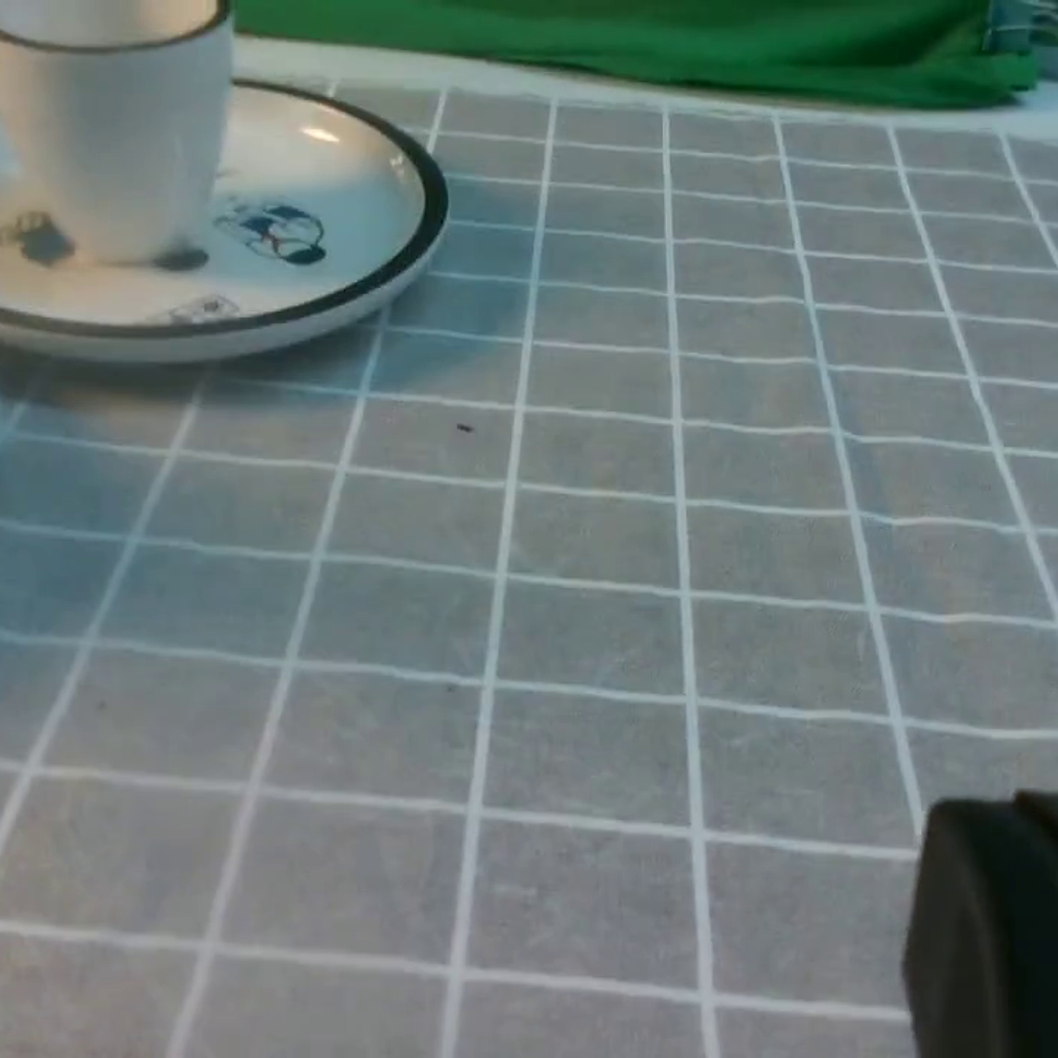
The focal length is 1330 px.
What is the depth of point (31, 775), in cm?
27.6
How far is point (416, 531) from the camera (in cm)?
34.2
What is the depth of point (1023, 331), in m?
0.44
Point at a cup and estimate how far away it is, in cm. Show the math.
Pixel: (103, 68)
Edge pixels: (6, 132), (224, 132)
Span in the image = 224 − 6 = 218 px
Actual span ≈ 6.4 cm
Distance = focal length × actual span / span in the image = 1330 × 6.4 / 218 = 39.0 cm
